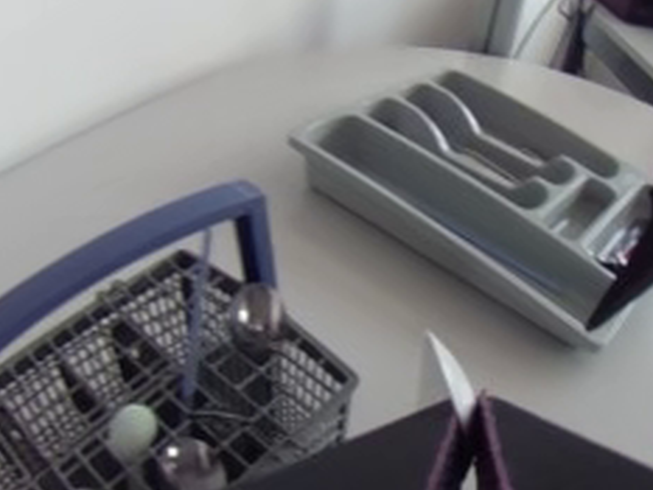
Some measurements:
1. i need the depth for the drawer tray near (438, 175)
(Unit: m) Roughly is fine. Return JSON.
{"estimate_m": 0.62}
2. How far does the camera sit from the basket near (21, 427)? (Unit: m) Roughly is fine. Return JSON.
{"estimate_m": 0.29}
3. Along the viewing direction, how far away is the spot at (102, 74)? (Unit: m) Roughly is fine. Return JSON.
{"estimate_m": 0.72}
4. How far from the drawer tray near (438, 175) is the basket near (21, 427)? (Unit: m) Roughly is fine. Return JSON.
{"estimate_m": 0.45}
